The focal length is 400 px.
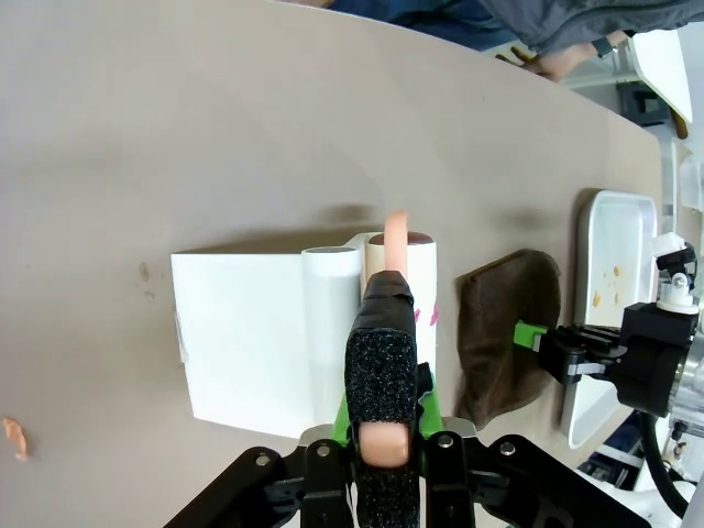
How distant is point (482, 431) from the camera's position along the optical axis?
1.251ft

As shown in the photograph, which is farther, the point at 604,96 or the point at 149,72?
the point at 604,96

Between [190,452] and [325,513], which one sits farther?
[190,452]

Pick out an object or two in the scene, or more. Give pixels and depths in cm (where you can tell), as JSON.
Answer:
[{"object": "lint roller", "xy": [409, 298]}, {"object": "tabletop", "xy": [220, 132], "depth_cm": 21.6}, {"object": "brown cloth", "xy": [502, 330], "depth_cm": 35.6}, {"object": "tray", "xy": [611, 235], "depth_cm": 49.3}, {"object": "white stand", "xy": [237, 334], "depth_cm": 20.4}]

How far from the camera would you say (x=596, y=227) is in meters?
0.461

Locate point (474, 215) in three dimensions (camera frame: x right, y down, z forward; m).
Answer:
(0.106, -0.047, 0.331)

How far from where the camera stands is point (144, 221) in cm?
20.0

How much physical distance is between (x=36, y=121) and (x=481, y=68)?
1.134ft

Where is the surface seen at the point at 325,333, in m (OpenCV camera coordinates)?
(-0.012, 0.028, 0.173)

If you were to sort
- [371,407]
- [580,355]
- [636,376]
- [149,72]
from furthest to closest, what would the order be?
[580,355], [636,376], [149,72], [371,407]

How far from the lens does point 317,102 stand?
9.63 inches

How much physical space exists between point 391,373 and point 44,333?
19.8 centimetres

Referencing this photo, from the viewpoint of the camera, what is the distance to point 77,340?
0.186 m

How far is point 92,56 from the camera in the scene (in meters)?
0.168

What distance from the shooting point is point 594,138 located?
0.445 m

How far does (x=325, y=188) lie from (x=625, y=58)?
1028mm

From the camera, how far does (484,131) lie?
1.076 ft

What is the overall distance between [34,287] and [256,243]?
13.6cm
